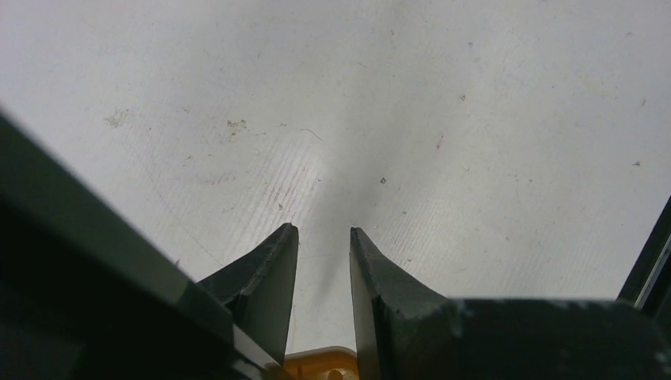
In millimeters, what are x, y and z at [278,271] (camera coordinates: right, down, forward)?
(-17, 23, 104)

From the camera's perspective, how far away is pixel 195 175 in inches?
11.05

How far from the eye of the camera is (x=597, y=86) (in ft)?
0.917

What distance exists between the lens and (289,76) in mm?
278

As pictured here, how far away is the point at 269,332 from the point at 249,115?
0.719 ft

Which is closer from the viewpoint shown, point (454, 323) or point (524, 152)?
point (454, 323)

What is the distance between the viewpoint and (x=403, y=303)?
0.229 ft

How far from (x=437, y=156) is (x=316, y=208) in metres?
0.108

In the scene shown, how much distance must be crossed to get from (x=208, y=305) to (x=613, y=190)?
0.344 meters

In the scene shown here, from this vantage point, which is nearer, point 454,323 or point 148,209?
point 454,323

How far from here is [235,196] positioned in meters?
0.282

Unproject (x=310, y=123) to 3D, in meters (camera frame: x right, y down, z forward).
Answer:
(-0.019, -0.057, 0.280)

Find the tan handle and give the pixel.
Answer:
(320, 362)

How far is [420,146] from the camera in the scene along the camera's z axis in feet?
0.922

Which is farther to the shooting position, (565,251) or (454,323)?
(565,251)

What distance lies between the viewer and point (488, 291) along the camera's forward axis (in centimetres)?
28.6

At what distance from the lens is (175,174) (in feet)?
0.920

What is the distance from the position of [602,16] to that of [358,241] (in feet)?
1.015
